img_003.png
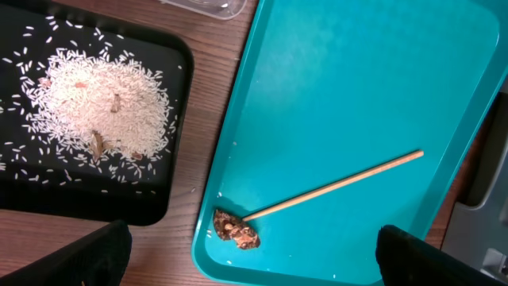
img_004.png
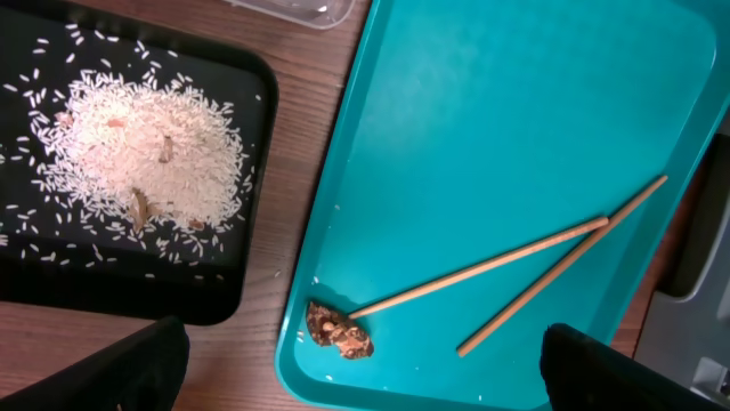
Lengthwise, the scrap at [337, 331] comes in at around 63mm.
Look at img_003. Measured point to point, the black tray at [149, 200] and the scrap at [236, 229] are 104mm apart.
